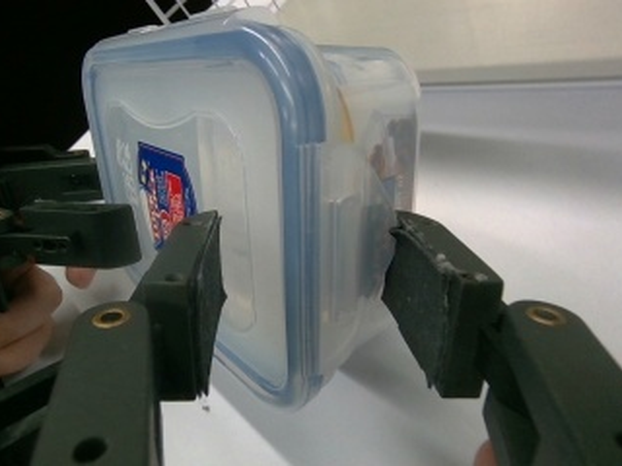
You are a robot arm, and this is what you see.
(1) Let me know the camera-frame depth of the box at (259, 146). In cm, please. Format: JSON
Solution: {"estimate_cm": 9.0}
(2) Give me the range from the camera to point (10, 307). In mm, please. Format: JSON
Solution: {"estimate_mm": 200}
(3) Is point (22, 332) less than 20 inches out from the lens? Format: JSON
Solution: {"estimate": true}
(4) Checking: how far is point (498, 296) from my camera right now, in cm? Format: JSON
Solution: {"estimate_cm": 7.7}
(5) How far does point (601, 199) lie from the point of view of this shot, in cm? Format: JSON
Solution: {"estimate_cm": 14.6}
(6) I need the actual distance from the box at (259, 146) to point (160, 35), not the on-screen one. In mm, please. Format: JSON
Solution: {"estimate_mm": 47}
